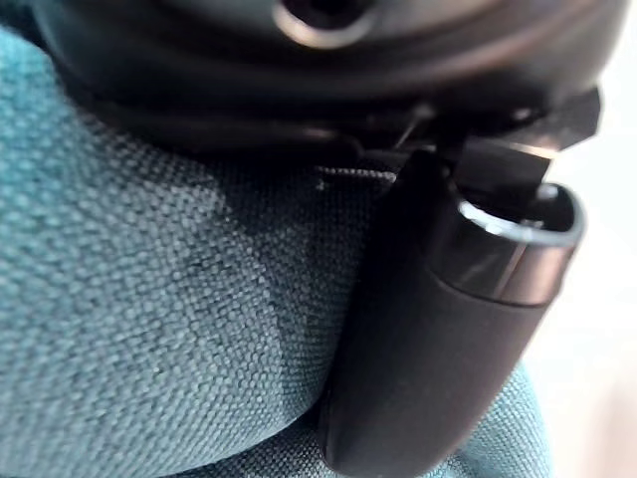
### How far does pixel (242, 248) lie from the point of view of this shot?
Roughly 5.5 centimeters

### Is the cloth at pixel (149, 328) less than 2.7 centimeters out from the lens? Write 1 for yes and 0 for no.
0

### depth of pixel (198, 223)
Roughly 5.2 centimeters

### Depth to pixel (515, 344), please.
Roughly 5.6 centimeters

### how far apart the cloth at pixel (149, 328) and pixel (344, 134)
Roughly 4.6 centimeters

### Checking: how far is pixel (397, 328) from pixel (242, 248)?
Roughly 3.3 centimeters

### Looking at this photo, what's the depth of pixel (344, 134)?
Roughly 5.3 centimeters

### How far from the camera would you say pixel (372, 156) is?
Roughly 6.1 centimeters

